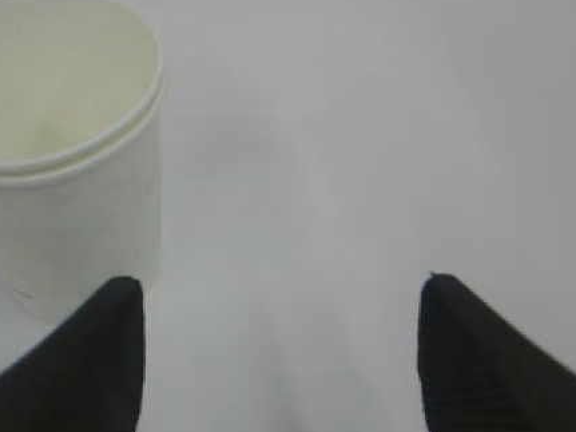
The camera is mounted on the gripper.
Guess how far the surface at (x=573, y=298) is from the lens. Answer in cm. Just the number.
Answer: 23.3
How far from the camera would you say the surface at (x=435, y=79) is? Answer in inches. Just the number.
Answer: 12.1
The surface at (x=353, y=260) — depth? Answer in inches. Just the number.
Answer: 9.4
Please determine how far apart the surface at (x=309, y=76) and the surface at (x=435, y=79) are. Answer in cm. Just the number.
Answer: 6.0
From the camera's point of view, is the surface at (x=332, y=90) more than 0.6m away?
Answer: No.
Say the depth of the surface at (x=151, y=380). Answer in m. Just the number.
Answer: 0.205
